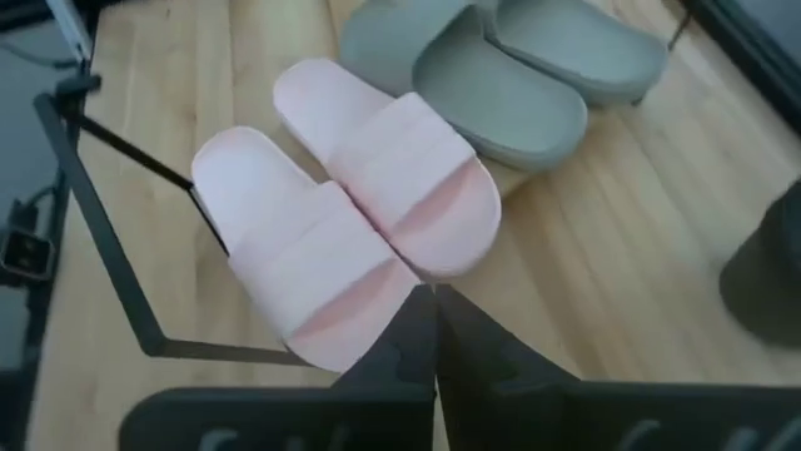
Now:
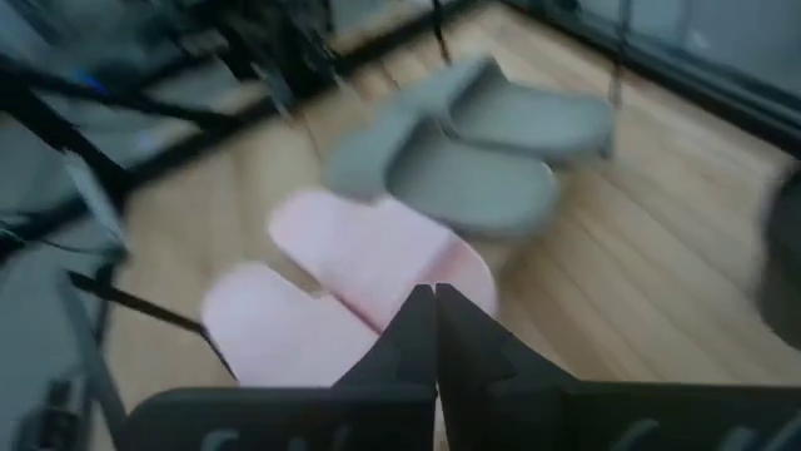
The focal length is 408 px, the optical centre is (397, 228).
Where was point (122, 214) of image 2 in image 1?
[91, 31]
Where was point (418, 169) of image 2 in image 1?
[448, 69]
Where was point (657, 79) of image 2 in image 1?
[714, 30]
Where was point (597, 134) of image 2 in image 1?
[644, 82]
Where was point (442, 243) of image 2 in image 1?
[461, 159]
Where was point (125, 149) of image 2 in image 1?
out of view
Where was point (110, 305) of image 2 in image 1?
[79, 131]
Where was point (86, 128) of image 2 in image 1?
out of view
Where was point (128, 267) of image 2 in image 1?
[96, 93]
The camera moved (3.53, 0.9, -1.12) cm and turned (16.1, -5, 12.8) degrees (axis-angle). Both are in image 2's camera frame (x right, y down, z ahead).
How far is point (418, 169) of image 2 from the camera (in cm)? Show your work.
Match in image 1: (448, 69)
Lens distortion: small
Without the rotation = (448, 69) rotated by (-16.1, 5, -12.8) degrees = (458, 179)
Disparity in x = 458 - 418 = 40 px
Pixels from centre = 458 - 397 = 61 px
Depth = (focal length * move right - pixels from centre * move ahead) / disparity = (408 * 3.53 - 61 * (-1.12)) / 40 = (1440.24 - (-68.32)) / 40 = 1508.56 / 40 = 37.7 cm
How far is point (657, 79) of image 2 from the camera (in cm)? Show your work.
Match in image 1: (714, 30)
Lens distortion: small
Without the rotation = (714, 30) rotated by (-16.1, 5, -12.8) degrees = (696, 85)
Disparity in x = 696 - 657 = 39 px
Pixels from centre = 696 - 397 = 299 px
Depth = (focal length * move right - pixels from centre * move ahead) / disparity = (408 * 3.53 - 299 * (-1.12)) / 39 = (1440.24 - (-334.88)) / 39 = 1775.12 / 39 = 45.5 cm
